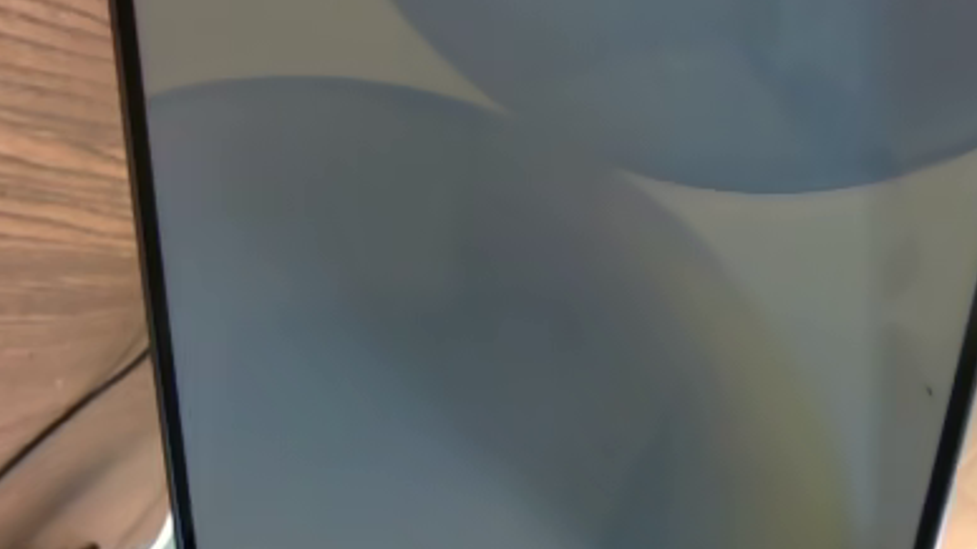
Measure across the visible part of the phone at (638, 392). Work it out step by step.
Actual size ≈ 7.5 cm
Opposite edges: (159, 392), (973, 392)
Size in pixels = 973 - 159 = 814 px
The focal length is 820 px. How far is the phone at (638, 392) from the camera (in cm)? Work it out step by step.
Depth = focal length · actual size / size in pixels = 820 · 7.5 / 814 = 7.6 cm
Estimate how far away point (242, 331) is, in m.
0.074
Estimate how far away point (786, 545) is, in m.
0.079
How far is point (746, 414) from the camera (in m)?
0.075
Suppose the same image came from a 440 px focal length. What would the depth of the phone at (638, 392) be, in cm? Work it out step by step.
Depth = focal length · actual size / size in pixels = 440 · 7.5 / 814 = 4.1 cm
